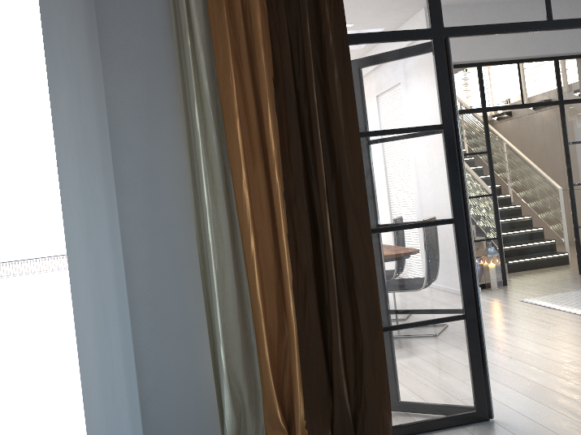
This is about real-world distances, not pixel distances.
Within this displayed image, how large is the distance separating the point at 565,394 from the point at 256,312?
2.06 m

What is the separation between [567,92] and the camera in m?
8.74

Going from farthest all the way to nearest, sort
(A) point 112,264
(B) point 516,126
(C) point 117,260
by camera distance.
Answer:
(B) point 516,126
(C) point 117,260
(A) point 112,264

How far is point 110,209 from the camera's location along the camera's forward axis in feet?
9.56

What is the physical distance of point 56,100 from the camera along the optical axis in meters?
1.63

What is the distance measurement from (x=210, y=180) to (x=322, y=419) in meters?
1.23

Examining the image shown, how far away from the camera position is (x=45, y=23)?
1.58 m

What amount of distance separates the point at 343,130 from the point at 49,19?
6.26ft

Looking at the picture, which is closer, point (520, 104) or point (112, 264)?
point (112, 264)

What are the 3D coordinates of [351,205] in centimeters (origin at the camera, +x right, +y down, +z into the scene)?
(29, -6, 338)

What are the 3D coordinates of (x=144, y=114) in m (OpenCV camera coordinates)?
(-0.68, -0.49, 3.38)

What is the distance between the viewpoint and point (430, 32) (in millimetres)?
3840

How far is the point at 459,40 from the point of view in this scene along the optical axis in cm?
830

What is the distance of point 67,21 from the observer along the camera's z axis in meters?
2.04

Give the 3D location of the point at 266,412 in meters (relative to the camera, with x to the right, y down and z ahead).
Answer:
(-0.11, 0.89, 3.33)

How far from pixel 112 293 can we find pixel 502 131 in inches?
503

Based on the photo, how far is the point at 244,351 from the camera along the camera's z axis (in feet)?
11.1

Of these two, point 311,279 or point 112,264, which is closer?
point 112,264

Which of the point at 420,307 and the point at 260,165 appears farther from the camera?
the point at 420,307

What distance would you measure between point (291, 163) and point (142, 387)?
1.25m

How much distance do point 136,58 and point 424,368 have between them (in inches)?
85.4

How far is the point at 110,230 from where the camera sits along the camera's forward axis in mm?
2754

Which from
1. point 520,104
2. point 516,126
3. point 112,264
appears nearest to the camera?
point 112,264
